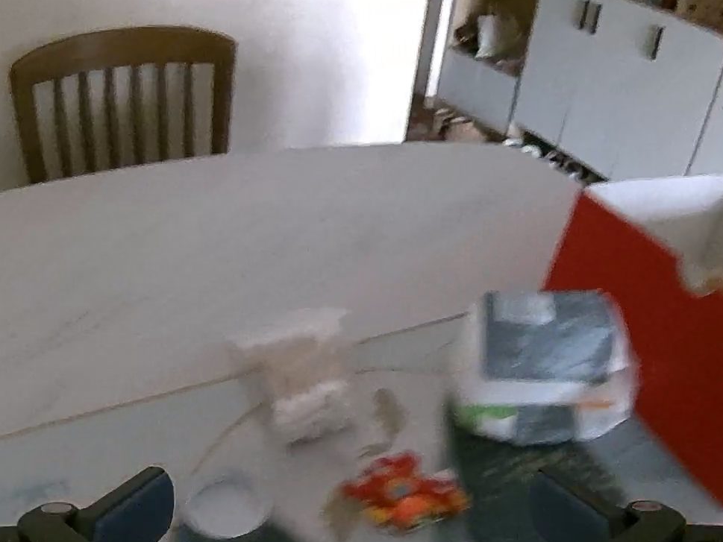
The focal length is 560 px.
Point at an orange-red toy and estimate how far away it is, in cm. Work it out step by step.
Pixel: (404, 498)
Endpoints: (372, 463), (435, 520)
Size in pixels = sqrt((435 - 372)^2 + (520 - 463)^2) = 85 px
True size ≈ 4.2 cm
Distance = focal length * true size / size in pixels = 560 * 4.2 / 85 = 27.7 cm
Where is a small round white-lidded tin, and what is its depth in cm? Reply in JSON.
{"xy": [227, 508], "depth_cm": 24.4}
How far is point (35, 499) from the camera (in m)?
0.238
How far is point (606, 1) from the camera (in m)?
1.835
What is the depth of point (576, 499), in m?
0.110
